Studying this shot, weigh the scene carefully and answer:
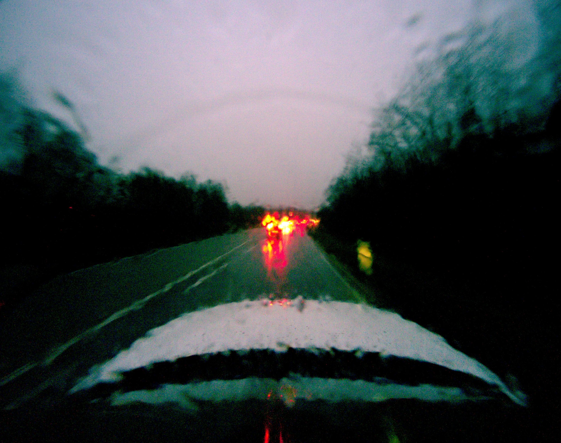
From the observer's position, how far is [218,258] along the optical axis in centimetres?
906

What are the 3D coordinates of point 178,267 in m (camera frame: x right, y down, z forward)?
(-3.57, 1.59, 7.10)

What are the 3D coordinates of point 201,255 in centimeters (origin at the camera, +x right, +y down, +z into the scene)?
(-379, 160, 963)

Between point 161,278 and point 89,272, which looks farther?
point 89,272

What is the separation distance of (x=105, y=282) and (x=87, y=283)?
407 mm

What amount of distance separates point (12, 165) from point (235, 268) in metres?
16.4

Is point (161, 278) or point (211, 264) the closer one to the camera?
point (161, 278)

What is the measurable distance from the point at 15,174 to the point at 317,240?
19963 millimetres

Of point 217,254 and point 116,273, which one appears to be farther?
point 217,254

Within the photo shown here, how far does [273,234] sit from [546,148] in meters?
19.5

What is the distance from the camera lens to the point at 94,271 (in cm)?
647

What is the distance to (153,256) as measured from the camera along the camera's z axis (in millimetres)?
9526

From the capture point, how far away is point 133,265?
296 inches

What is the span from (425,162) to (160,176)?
23.7 meters

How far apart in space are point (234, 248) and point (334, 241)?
7539 millimetres

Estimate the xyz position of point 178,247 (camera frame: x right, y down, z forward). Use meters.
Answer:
(-6.51, 1.62, 12.83)

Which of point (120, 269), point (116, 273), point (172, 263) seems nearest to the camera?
point (116, 273)

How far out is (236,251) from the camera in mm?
11109

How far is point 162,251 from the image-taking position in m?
11.1

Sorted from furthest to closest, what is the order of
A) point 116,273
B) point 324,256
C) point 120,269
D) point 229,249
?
point 229,249 > point 324,256 > point 120,269 > point 116,273

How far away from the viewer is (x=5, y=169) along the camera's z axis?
12.7m

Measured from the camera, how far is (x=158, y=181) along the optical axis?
73.6 feet

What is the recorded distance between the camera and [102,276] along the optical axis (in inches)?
236
